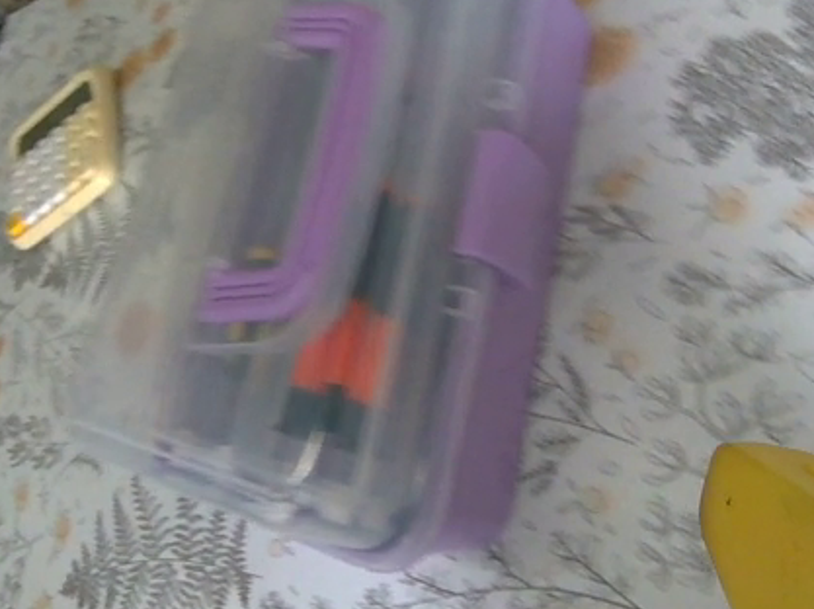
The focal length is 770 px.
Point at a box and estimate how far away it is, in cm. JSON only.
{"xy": [313, 354], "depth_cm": 27.8}
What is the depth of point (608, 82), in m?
0.349
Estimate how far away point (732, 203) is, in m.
0.294
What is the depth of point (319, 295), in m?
0.253
